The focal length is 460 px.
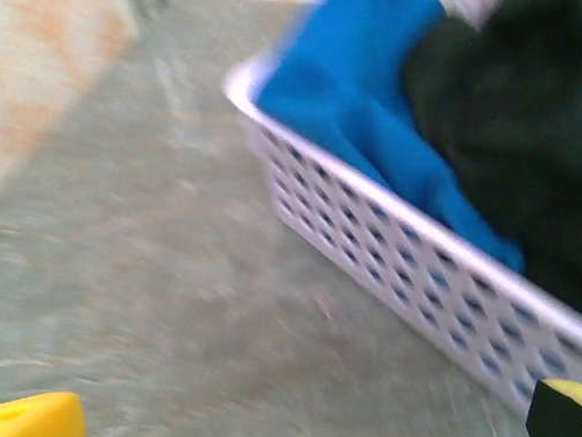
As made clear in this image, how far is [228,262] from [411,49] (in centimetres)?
13.7

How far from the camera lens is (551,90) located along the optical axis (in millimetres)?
147

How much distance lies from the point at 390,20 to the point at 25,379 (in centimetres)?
23.6

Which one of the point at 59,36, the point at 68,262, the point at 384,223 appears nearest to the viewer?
the point at 384,223

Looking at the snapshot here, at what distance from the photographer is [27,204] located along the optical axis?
0.283 meters

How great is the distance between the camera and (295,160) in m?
0.190

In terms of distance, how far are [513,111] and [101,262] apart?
8.30 inches

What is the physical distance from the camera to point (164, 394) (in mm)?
199

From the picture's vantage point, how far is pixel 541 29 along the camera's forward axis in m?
0.164

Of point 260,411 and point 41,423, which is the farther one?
point 260,411

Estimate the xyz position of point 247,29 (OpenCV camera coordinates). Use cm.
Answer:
(-3.7, -16.0, 39.4)

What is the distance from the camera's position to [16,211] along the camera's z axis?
11.03 inches

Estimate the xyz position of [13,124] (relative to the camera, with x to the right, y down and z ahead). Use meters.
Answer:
(-0.216, -0.073, 0.361)

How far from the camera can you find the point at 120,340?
0.716 feet

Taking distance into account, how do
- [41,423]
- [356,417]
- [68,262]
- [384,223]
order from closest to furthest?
[41,423], [384,223], [356,417], [68,262]

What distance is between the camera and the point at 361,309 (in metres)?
0.217

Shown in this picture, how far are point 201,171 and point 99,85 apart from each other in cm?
13.9

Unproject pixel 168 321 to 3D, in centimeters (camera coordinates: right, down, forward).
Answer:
(-6.0, 5.0, 22.3)

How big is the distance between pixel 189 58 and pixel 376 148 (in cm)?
25.3

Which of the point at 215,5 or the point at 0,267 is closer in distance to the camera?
the point at 0,267

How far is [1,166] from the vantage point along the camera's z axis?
1.159 ft

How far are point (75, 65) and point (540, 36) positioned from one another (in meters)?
0.381

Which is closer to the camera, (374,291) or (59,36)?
(374,291)
